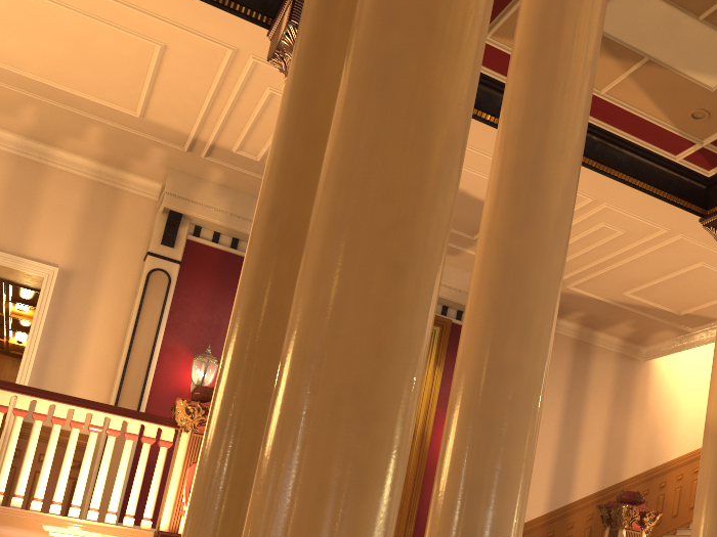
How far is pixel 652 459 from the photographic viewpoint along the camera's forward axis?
13.2 m

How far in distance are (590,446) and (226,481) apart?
11.0 m

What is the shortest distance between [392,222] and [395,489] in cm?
63

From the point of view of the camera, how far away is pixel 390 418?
2034mm

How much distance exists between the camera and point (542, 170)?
3.39 m

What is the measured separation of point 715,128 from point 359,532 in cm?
671

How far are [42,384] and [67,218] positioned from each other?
6.43 feet

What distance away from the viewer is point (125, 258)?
1127 cm

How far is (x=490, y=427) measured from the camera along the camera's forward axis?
3.05m

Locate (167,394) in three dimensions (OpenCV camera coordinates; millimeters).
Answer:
(-2217, 1487, 10743)

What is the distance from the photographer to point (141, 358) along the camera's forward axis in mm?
10651

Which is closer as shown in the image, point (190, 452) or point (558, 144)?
point (558, 144)

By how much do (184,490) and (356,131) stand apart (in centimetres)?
524

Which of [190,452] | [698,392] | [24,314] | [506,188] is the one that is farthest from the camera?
[698,392]

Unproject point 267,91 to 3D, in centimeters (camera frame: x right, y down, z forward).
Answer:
(-84, -160, 899)

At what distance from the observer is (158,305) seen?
10.9m

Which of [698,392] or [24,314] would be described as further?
[698,392]

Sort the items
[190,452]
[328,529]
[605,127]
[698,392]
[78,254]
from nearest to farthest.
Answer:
1. [328,529]
2. [190,452]
3. [605,127]
4. [78,254]
5. [698,392]

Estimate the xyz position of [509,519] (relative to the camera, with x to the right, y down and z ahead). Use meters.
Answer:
(0.53, 0.86, 2.97)

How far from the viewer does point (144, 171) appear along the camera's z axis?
1136 cm

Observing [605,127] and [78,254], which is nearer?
[605,127]

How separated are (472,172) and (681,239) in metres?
2.56

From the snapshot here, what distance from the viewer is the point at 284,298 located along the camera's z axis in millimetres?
2909
